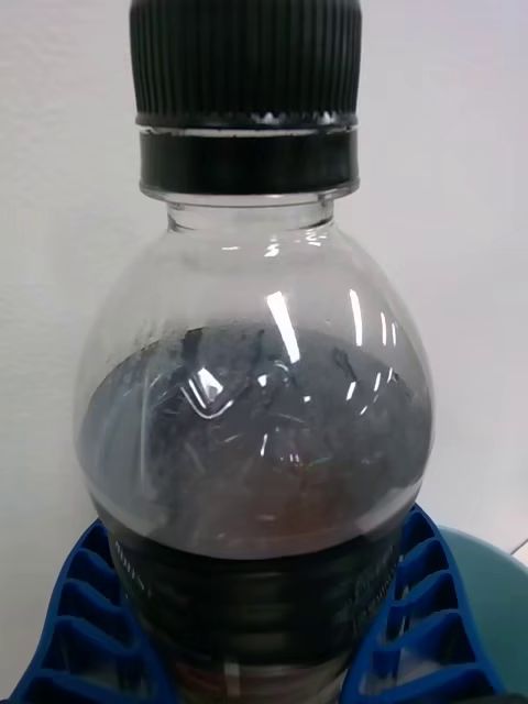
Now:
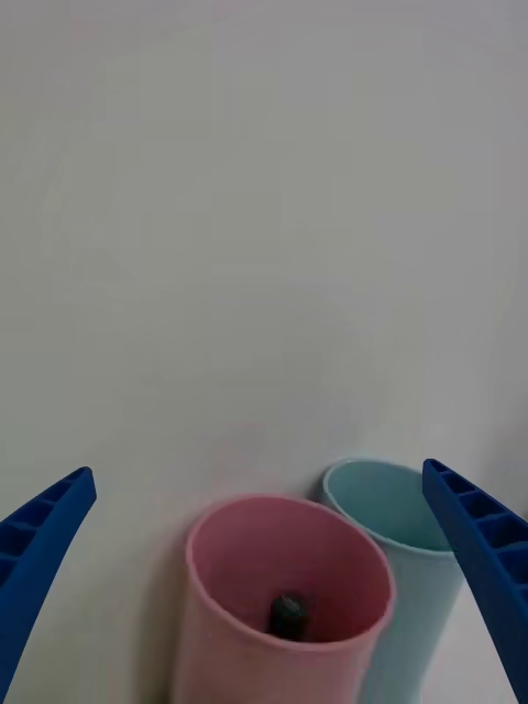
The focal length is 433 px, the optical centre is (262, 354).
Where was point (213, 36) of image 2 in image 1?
out of view
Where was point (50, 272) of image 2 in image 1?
out of view
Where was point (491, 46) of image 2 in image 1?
out of view
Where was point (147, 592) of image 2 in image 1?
out of view
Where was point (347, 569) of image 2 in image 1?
out of view
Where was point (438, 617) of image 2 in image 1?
out of view
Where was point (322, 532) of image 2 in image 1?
out of view
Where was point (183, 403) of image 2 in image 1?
out of view
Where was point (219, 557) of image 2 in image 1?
out of view
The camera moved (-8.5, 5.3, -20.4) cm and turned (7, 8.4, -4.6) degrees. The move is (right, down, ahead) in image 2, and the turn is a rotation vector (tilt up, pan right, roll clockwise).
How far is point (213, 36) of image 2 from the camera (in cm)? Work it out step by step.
In image 1: out of view, so can't triangulate
Estimated depth ~ 27.6 cm
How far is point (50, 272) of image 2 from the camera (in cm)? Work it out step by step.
In image 1: out of view, so can't triangulate
Estimated depth ~ 25.1 cm
